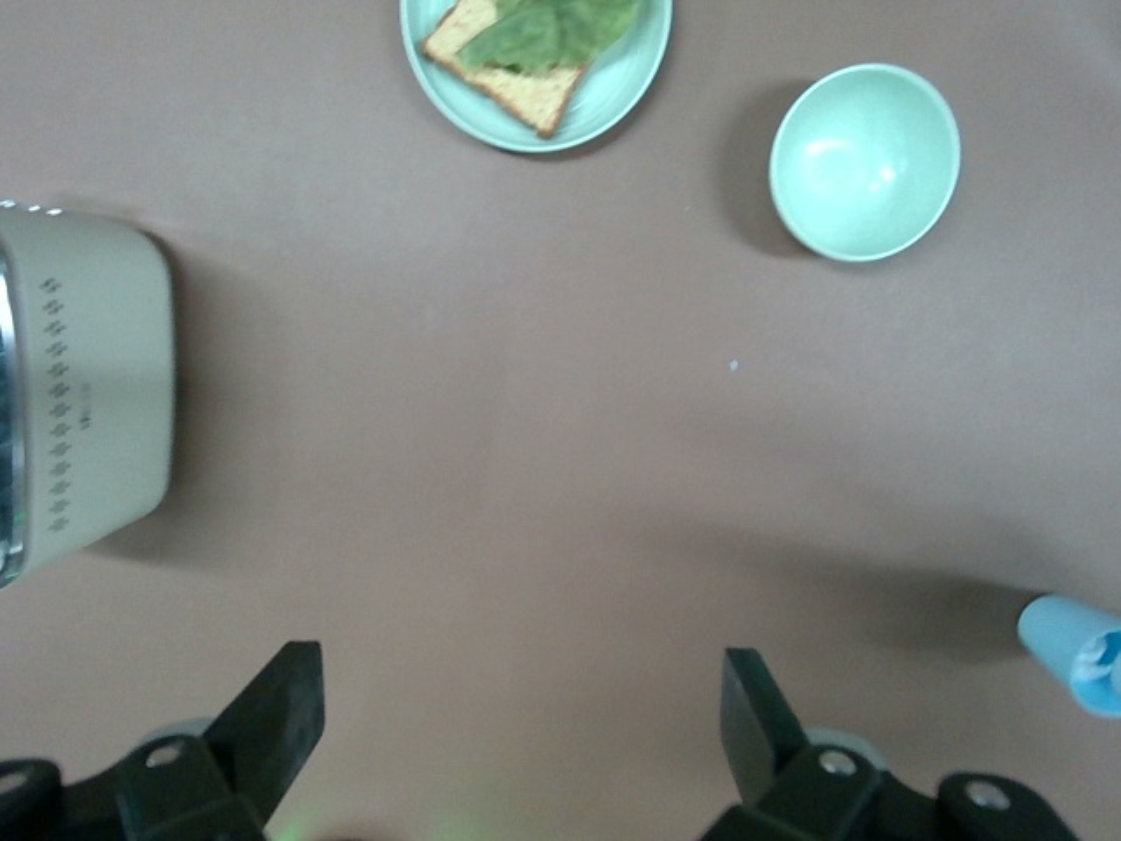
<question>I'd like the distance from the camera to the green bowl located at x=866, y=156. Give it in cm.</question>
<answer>about 52.3 cm</answer>
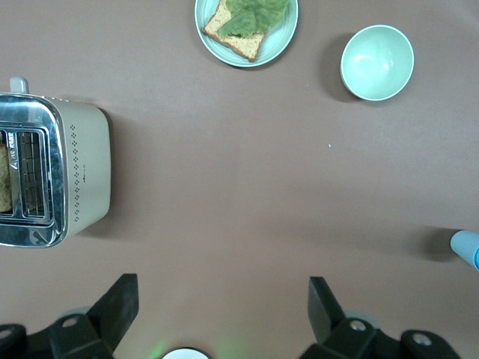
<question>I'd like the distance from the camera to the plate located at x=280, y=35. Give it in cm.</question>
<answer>about 57.6 cm</answer>
